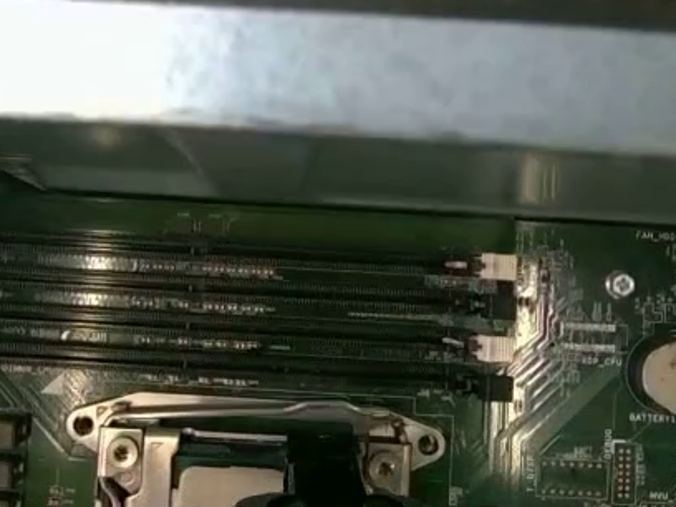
camera-to-point (x=237, y=482) distance (inches): 6.8
camera-to-round coin battery @ (x=668, y=373) distance (inches): 7.3
camera-to-point (x=519, y=378) distance (inches): 7.4
camera-to-point (x=264, y=244) distance (inches): 7.1
camera-to-point (x=527, y=506) distance (inches): 7.4
